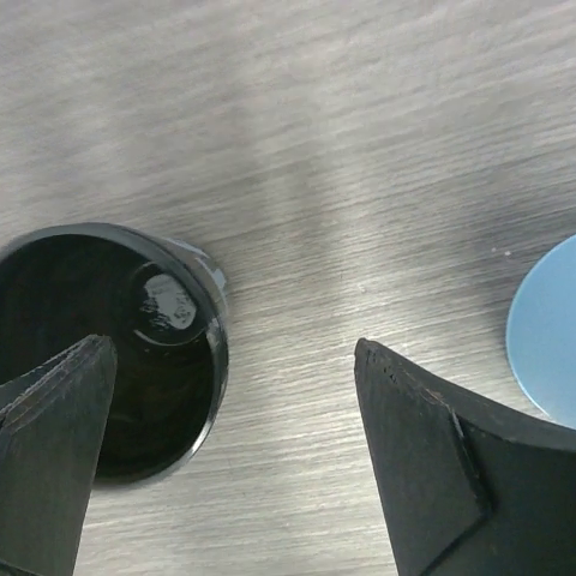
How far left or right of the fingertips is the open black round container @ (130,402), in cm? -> 4.4 cm left, more or less.
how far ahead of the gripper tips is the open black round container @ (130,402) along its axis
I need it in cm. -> 0.8 cm ahead.
